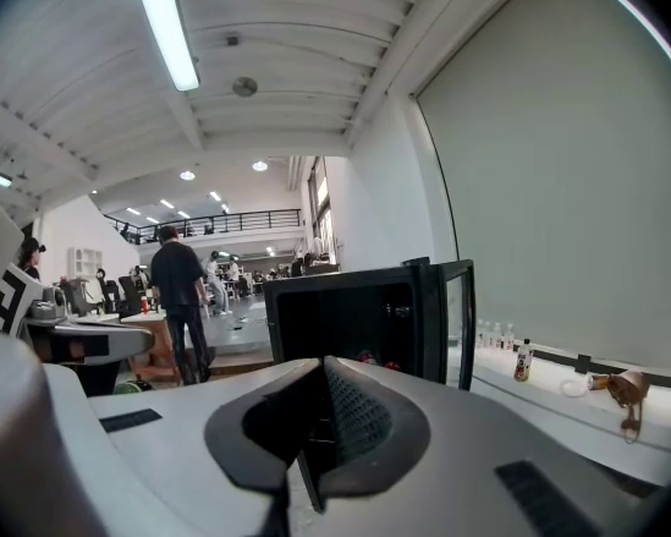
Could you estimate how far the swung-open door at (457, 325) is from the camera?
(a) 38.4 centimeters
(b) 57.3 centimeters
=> (b) 57.3 centimeters
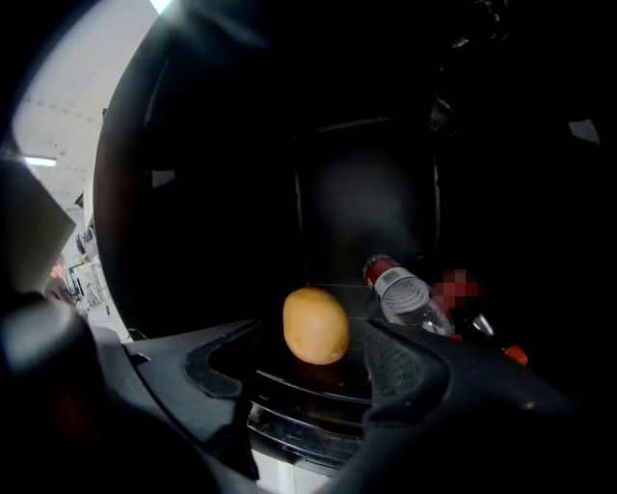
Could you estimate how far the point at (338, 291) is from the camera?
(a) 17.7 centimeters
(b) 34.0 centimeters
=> (b) 34.0 centimeters
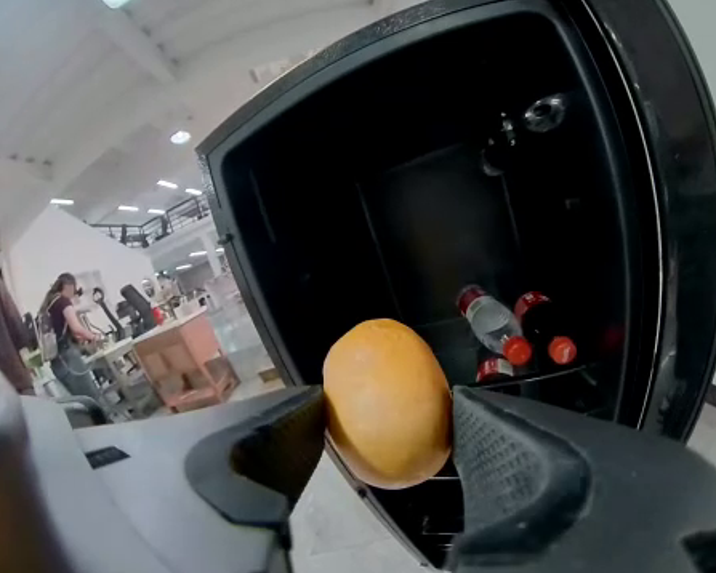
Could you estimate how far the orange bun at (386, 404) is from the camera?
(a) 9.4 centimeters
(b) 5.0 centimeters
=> (a) 9.4 centimeters
